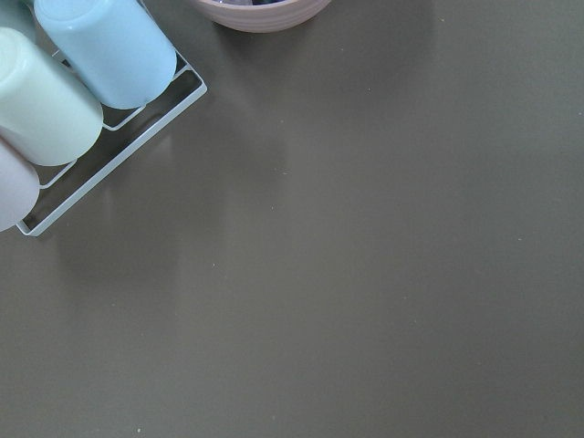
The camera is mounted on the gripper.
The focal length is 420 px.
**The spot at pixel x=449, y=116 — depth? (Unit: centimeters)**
Roughly 41 cm from the viewpoint.

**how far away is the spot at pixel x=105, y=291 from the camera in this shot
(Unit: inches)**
Its depth is about 16 in.

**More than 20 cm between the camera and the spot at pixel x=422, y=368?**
yep

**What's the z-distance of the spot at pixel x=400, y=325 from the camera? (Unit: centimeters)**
Depth: 39 cm.

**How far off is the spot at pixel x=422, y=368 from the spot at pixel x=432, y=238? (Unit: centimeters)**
12 cm

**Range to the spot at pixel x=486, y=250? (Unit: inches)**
Roughly 15 in from the viewpoint.

